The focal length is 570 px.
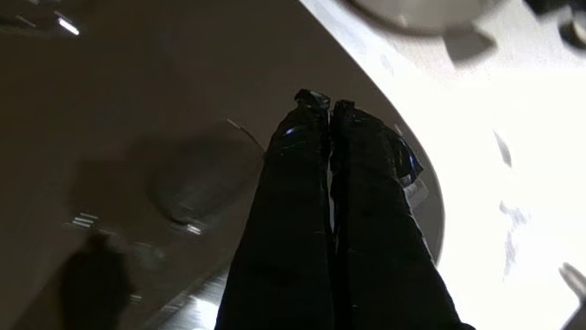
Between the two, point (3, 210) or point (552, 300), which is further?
point (552, 300)

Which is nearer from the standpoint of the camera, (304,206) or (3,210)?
(304,206)

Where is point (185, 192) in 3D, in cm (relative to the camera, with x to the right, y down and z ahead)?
(-5.1, 1.3, 26.2)

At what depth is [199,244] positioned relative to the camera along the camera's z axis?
0.25m

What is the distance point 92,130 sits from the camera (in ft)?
0.85

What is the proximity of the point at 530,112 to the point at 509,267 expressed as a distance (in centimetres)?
21.8

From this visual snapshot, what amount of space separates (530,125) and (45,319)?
1.960ft

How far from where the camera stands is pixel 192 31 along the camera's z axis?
0.30 meters

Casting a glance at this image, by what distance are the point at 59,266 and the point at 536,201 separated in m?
0.52

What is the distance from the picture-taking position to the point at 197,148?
0.27 m

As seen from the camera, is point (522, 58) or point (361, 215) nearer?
point (361, 215)

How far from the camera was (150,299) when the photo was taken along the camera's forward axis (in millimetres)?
237

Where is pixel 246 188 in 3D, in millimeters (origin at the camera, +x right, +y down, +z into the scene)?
(-23, 11, 274)

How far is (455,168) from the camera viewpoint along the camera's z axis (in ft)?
1.94

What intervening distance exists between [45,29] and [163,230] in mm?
118

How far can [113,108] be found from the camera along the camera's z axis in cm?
26.8

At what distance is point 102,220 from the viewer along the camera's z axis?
0.802ft
